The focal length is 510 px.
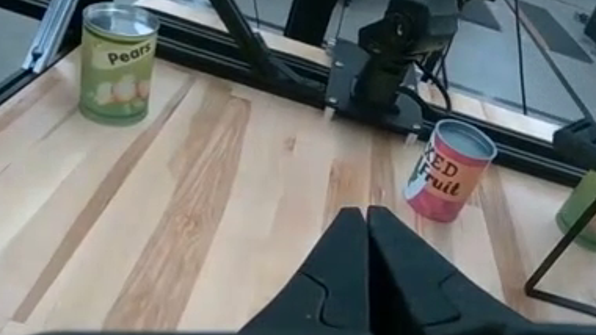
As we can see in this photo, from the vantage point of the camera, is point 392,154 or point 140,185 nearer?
point 140,185

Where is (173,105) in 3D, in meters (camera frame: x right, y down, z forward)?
(-0.138, -0.069, 0.564)

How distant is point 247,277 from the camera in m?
0.404

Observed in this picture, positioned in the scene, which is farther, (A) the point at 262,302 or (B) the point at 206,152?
(B) the point at 206,152

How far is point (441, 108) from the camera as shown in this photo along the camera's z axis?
69.9 centimetres

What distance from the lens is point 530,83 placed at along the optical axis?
3.344 meters

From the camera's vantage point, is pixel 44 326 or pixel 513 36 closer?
pixel 44 326

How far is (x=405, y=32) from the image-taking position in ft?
1.855

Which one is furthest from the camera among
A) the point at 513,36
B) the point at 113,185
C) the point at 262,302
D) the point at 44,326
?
the point at 513,36

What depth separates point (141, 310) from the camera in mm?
357

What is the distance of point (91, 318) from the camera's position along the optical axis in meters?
0.342

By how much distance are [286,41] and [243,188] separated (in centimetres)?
36.3

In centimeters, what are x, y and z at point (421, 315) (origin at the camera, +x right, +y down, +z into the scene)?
(1.6, 1.9, 6.5)

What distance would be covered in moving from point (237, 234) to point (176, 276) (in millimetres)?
70

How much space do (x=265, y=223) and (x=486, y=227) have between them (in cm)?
24.5

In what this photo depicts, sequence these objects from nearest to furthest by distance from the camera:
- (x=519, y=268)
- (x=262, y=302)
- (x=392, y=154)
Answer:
(x=262, y=302) → (x=519, y=268) → (x=392, y=154)

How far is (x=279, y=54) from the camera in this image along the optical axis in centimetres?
71.5

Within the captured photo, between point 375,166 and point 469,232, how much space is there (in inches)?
4.85

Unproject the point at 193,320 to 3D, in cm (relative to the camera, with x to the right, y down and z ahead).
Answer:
(-7.3, 10.7, 36.2)

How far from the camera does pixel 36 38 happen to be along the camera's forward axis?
546 millimetres

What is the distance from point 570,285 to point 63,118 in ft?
1.717

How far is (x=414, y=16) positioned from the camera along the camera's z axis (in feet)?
1.804

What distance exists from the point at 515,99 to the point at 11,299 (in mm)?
3168
